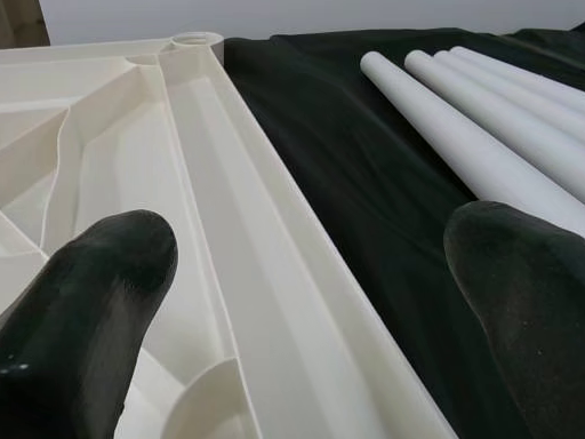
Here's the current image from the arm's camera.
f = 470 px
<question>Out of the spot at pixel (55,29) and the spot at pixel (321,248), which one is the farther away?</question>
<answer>the spot at pixel (55,29)</answer>
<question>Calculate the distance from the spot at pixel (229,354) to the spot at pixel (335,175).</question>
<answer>16.4 cm</answer>
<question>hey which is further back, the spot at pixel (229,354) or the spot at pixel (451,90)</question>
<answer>the spot at pixel (451,90)</answer>
